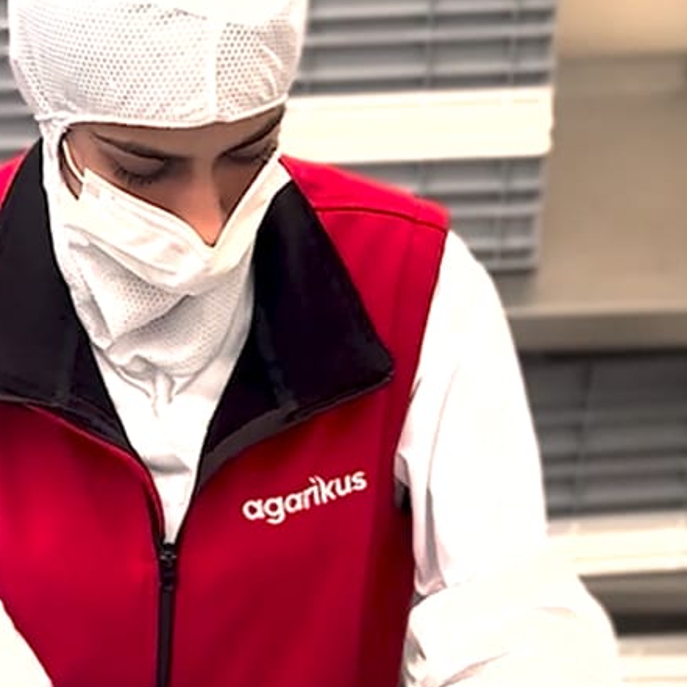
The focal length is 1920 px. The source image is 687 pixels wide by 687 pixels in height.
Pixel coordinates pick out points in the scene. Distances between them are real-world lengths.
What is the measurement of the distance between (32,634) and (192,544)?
0.13 metres

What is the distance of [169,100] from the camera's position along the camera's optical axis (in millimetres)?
1053

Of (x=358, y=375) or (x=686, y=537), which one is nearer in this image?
(x=358, y=375)

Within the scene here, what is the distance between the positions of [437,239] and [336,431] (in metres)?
0.14

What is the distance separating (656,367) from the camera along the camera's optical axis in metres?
1.93

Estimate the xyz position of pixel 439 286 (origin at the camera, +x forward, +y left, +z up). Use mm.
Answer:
(1250, -62, 37)

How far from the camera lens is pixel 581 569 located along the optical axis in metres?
1.98

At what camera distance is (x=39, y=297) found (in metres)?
1.17

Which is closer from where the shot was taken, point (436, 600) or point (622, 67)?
point (436, 600)

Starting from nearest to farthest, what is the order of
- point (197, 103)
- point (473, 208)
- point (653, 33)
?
point (197, 103) < point (473, 208) < point (653, 33)

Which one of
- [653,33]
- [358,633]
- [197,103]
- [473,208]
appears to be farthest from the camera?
[653,33]

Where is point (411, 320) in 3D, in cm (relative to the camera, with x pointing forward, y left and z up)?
(124, -4, 1)

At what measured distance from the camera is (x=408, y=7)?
1.72 metres

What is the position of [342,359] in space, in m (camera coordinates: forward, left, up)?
(1.20, 0.00, -0.01)

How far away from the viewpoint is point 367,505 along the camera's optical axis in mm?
1250

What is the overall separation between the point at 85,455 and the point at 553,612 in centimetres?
30

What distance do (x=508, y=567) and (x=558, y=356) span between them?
758 mm

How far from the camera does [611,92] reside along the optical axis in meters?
2.26

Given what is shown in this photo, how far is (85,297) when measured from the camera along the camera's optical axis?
3.90 feet

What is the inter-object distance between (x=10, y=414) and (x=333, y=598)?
0.84 feet

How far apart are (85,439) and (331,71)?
66cm

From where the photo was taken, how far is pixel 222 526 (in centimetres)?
121

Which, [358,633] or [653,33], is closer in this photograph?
[358,633]
